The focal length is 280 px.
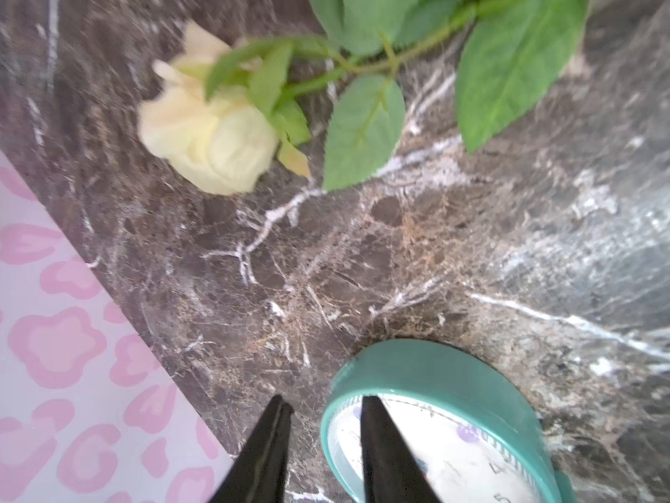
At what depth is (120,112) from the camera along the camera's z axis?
21.0 cm

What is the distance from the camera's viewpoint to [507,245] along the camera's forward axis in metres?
0.132

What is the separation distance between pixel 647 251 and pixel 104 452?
48.2 centimetres

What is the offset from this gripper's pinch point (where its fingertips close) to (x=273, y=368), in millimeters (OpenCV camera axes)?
(-50, 45, 146)

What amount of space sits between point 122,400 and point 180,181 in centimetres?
29.8

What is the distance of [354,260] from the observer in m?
0.169

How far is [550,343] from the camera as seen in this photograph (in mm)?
140

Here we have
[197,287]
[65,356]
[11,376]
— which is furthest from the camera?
[65,356]

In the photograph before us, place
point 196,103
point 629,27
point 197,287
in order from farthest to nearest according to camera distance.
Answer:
point 197,287
point 196,103
point 629,27

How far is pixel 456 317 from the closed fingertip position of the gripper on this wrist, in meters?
0.093

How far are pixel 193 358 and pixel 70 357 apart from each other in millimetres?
166

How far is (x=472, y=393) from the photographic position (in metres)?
0.135

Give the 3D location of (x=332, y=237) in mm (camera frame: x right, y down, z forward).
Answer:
(-2, -8, 170)

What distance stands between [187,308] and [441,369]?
9.15 inches

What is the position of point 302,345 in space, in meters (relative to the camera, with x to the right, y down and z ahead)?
(-0.025, 0.067, 0.215)

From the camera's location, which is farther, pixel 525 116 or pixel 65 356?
pixel 65 356

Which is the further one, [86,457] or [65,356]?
[65,356]

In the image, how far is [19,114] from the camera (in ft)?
0.903

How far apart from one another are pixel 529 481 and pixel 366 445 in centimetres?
10.2

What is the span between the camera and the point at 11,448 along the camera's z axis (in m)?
0.266

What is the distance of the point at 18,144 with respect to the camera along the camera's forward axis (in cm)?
29.9

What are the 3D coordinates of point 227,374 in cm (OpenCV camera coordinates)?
(-11.0, 11.7, 28.1)

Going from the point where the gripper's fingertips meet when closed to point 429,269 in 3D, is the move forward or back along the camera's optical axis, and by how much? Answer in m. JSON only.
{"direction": "forward", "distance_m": 0.057}

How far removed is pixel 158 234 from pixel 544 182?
0.274m

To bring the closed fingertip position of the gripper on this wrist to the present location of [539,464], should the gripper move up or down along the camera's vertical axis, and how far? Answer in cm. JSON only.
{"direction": "down", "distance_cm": 3.7}

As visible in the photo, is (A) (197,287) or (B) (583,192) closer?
(B) (583,192)

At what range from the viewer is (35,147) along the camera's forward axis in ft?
0.934
